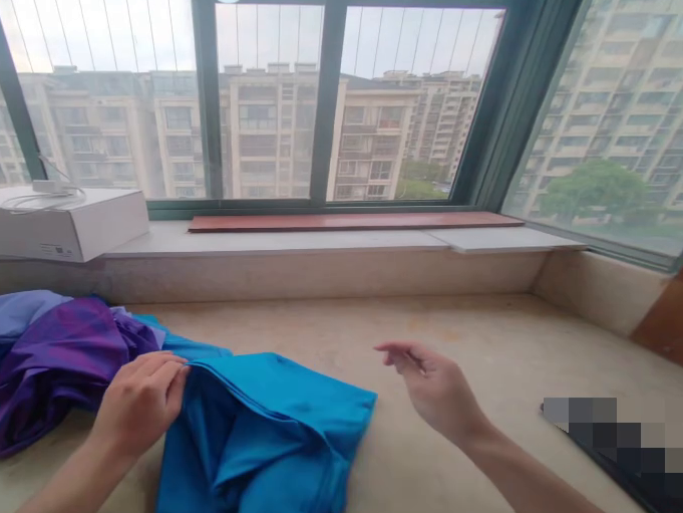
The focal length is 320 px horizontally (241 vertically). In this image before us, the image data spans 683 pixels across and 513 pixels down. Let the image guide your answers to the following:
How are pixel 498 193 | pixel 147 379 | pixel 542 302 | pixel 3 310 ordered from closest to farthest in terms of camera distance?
pixel 147 379
pixel 3 310
pixel 542 302
pixel 498 193

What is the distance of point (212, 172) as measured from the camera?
2.485 feet

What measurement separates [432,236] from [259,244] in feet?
1.294

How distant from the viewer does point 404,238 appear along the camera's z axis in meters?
0.770

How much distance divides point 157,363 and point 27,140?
0.754 m

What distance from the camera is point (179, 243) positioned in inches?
23.98

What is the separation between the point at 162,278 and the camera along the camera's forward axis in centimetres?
61.0

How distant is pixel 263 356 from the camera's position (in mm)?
495

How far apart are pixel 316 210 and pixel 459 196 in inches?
18.82

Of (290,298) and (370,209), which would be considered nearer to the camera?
(290,298)

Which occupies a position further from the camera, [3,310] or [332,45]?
[332,45]

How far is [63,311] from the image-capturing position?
15.62 inches

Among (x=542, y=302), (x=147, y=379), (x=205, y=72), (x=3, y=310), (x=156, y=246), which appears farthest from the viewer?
(x=542, y=302)

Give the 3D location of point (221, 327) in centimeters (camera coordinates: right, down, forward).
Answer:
(-23.0, 18.4, 59.0)

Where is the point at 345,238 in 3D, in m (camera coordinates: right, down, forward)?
(0.003, -0.053, 0.737)

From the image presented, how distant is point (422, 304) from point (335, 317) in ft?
0.689

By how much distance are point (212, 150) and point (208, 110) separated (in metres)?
0.123

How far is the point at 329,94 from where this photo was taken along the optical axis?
74.7 centimetres

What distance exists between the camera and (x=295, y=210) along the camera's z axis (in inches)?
34.28

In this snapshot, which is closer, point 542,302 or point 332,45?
point 332,45

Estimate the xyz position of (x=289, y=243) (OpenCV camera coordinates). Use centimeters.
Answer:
(-11.2, -3.5, 68.0)

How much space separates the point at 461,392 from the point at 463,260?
1.634 feet

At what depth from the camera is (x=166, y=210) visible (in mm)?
735
